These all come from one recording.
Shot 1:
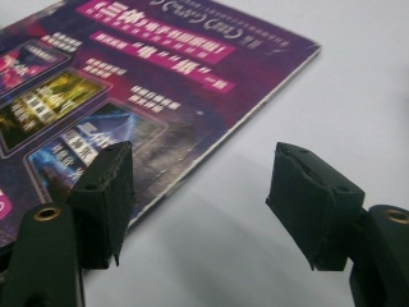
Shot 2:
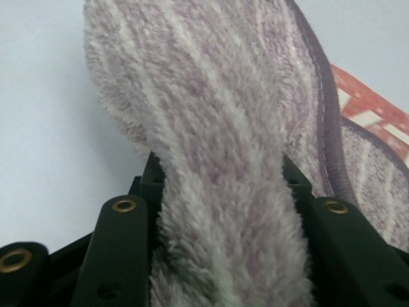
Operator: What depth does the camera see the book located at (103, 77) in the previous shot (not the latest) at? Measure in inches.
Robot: Around 6.7 in.
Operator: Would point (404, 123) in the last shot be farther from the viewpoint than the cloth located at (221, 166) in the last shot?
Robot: yes
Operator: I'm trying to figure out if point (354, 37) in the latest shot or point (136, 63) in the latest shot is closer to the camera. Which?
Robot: Point (136, 63) in the latest shot is closest.
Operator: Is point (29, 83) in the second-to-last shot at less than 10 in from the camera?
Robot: yes
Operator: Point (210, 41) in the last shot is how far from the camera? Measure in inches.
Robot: It's 3.3 in away.
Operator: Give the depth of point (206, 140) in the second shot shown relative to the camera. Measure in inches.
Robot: 2.9 in from the camera.
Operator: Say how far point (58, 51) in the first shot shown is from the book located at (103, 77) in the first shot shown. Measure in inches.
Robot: Just about 1.9 in.
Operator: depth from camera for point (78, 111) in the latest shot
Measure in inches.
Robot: Roughly 5.1 in.
